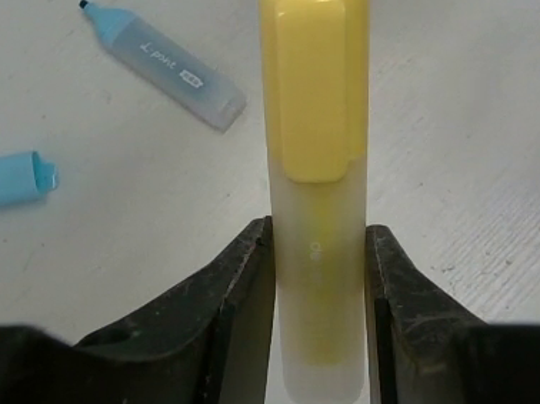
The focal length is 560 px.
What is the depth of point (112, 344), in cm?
6.8
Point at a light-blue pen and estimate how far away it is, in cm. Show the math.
Position in the image: (132, 40)
Edges: (80, 5), (238, 115)
Size in pixels = √((238 − 80)² + (115 − 5)²) = 193 px
Actual size ≈ 10.3 cm
Depth = focal length × actual size ÷ size in pixels = 560 × 10.3 ÷ 193 = 29.9 cm
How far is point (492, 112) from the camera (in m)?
0.32
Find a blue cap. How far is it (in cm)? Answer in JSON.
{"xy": [15, 179], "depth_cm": 26.9}
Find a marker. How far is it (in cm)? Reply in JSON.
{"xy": [313, 7], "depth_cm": 11.1}
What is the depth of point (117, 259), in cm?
28.3
